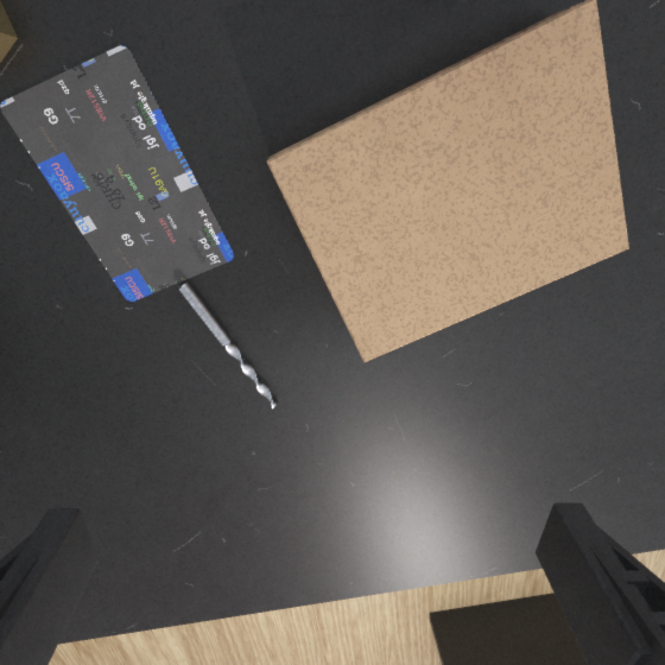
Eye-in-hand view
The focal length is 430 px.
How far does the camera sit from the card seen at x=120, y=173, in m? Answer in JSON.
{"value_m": 0.173}
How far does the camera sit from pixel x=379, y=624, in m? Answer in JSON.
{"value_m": 1.429}
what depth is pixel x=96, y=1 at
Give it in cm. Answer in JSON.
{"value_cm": 14.9}
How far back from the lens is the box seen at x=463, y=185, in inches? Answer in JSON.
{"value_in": 6.3}
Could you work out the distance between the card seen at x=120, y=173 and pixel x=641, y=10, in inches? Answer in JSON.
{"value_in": 8.3}
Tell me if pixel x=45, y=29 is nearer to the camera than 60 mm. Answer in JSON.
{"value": false}
